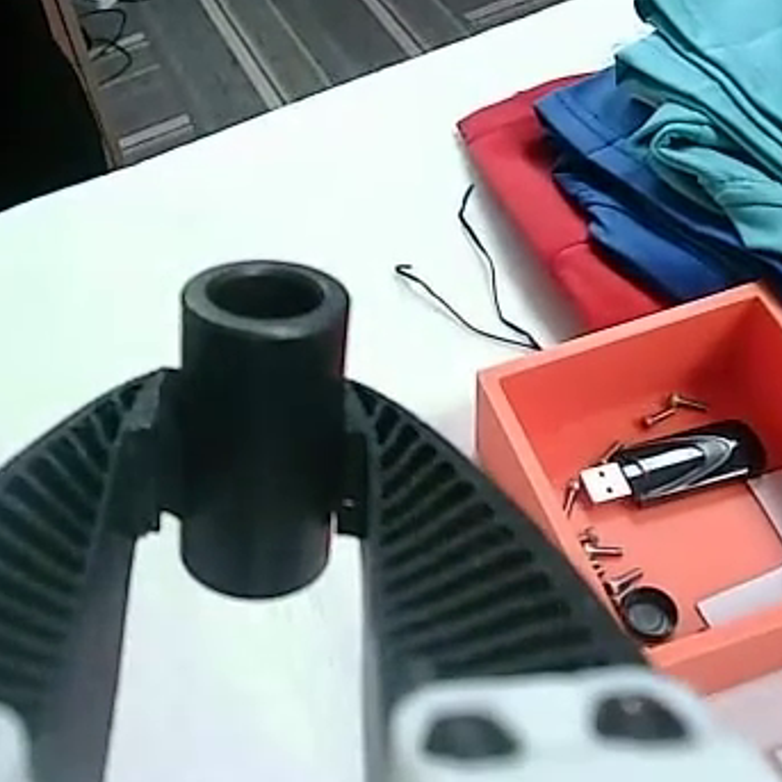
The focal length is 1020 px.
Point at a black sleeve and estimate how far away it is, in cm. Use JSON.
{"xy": [263, 391], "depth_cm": 12.0}
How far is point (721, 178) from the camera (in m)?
0.357
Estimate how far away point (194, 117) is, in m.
1.674
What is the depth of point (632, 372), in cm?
35.2
